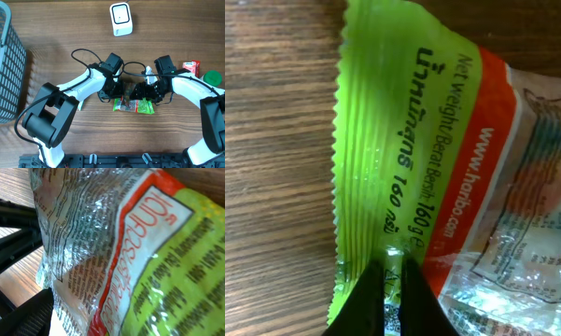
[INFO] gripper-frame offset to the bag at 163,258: right by 1.5 cm / up by 3.9 cm / back by 2.3 cm
